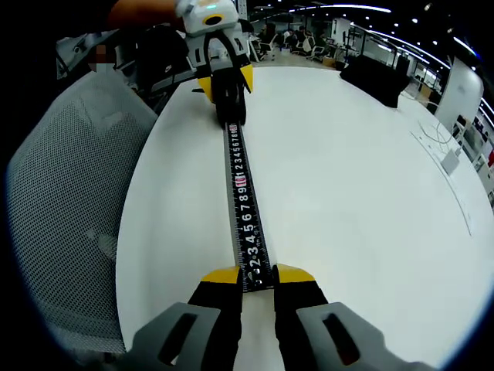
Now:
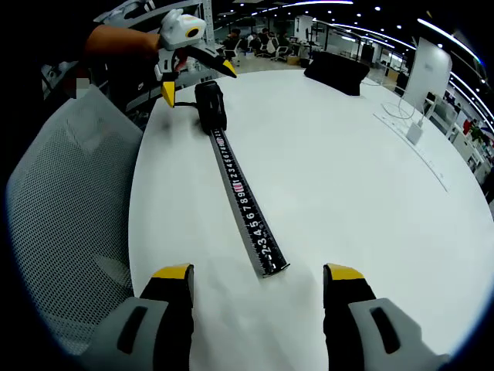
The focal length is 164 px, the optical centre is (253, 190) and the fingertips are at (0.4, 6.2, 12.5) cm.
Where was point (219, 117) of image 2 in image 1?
[237, 108]
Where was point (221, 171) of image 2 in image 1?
[226, 162]
